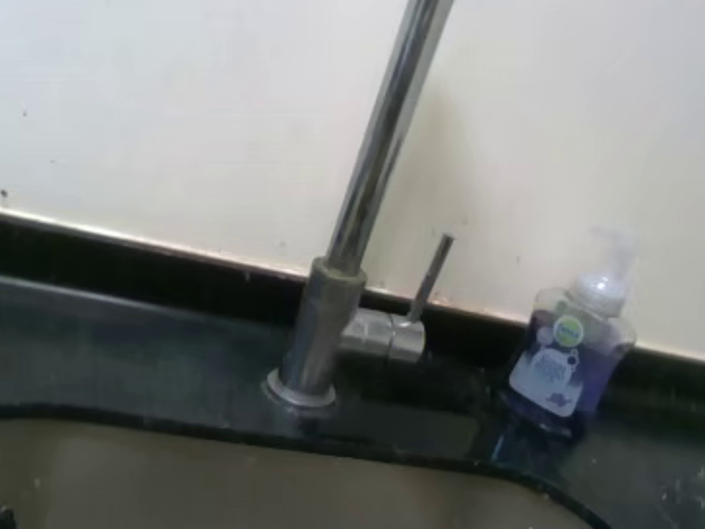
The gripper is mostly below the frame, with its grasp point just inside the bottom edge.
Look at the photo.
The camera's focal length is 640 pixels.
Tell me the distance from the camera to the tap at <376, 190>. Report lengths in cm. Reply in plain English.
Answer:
The camera is separated from the tap at <376, 190> by 37.7 cm.
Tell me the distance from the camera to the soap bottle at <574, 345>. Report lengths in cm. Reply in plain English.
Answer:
The camera is separated from the soap bottle at <574, 345> by 47.5 cm.
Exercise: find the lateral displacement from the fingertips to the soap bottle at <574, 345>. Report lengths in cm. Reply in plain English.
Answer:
The horizontal offset in the image from the tool tip to the soap bottle at <574, 345> is 17.8 cm right.
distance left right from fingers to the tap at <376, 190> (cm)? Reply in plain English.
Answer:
Seen from the wrist camera, the tap at <376, 190> is offset from the fingertips by 2.4 cm right.
